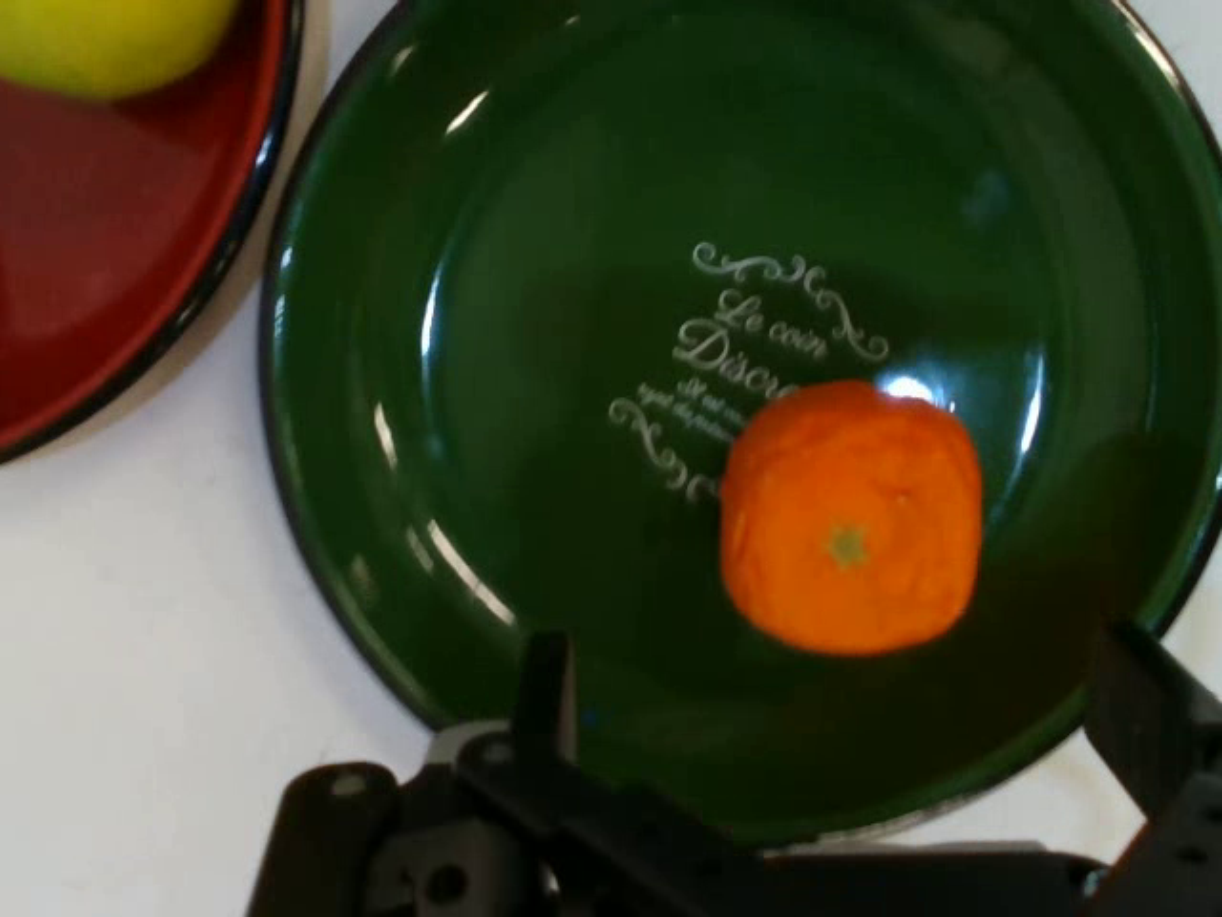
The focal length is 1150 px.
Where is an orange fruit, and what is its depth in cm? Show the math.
Location: (848, 516)
Edges: (851, 381), (851, 656)
Span in pixels = 656 − 381 = 275 px
Real span ≈ 6.3 cm
Depth = focal length × real span / span in pixels = 1150 × 6.3 / 275 = 26.3 cm
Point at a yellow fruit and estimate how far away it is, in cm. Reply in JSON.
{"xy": [105, 41], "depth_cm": 25.9}
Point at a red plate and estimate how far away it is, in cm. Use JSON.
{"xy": [113, 249], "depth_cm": 31.5}
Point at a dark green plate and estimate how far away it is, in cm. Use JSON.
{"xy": [497, 346], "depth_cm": 30.2}
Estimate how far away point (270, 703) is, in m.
0.321
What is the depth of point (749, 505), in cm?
25.5
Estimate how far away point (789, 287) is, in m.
0.291
